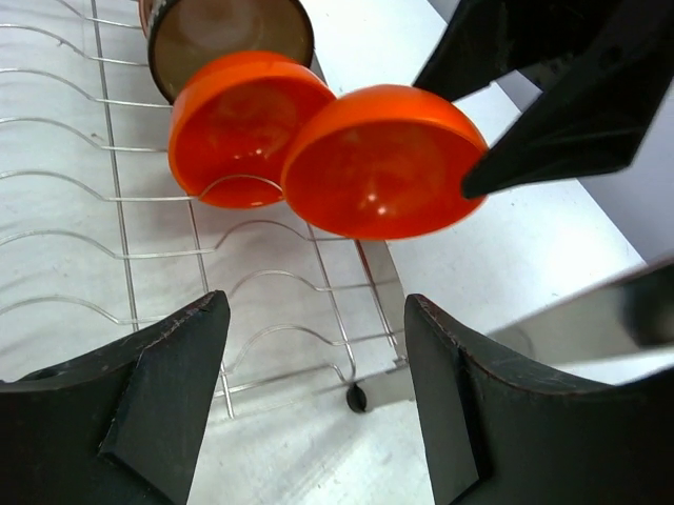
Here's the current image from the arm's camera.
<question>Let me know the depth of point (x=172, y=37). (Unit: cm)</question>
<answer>27 centimetres</answer>
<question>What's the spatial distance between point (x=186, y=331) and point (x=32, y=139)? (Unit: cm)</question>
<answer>26 centimetres</answer>
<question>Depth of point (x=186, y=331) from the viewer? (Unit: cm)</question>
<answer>11 centimetres</answer>
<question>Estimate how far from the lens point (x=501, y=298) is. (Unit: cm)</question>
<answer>43 centimetres</answer>
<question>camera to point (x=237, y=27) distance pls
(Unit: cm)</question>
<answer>31 centimetres</answer>
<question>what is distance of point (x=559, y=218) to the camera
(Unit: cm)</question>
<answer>56 centimetres</answer>
